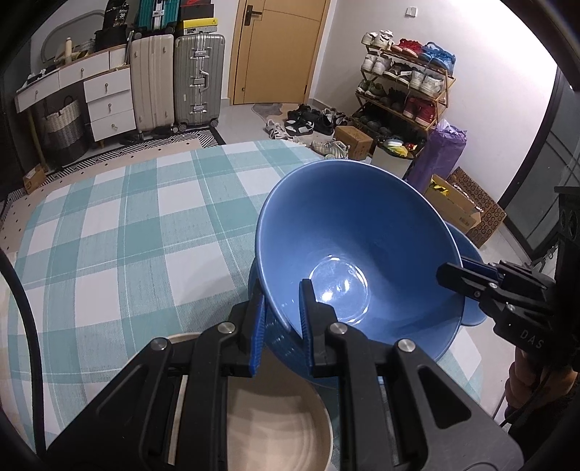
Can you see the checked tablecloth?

yes

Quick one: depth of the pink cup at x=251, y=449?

I can't see the pink cup here.

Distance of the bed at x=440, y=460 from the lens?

This photo doesn't show any bed.

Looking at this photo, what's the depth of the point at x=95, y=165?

1252 mm

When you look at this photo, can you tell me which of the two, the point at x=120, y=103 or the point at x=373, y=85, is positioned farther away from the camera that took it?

the point at x=373, y=85

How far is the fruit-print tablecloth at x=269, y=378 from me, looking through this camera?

I can't spot any fruit-print tablecloth.

